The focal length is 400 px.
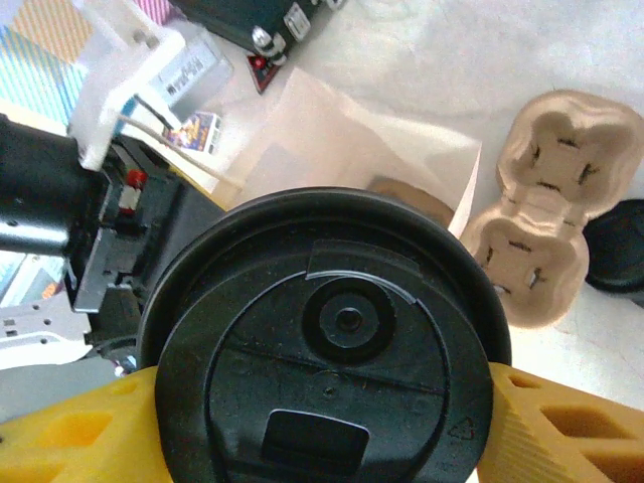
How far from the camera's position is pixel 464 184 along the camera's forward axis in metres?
0.44

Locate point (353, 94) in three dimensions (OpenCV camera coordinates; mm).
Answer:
(46, -188, 498)

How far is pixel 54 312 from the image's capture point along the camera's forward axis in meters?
0.39

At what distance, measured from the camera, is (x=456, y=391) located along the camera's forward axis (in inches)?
2.98

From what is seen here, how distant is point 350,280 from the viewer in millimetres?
73

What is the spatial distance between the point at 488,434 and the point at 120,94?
0.18 meters

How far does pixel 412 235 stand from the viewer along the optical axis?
83 mm

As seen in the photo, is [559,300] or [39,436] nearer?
[39,436]

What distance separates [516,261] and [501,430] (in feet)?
1.15

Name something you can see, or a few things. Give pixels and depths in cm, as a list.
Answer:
- takeout coffee [341, 322]: 7.5 cm

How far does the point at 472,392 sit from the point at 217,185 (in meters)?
0.51

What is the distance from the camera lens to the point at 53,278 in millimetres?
634

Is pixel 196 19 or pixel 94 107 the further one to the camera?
pixel 196 19

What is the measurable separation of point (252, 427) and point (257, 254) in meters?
0.03

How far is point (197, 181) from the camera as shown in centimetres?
55.8

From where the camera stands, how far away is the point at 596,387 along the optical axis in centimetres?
37.7

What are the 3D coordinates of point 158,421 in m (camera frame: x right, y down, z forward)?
(-0.032, 0.036, 0.080)
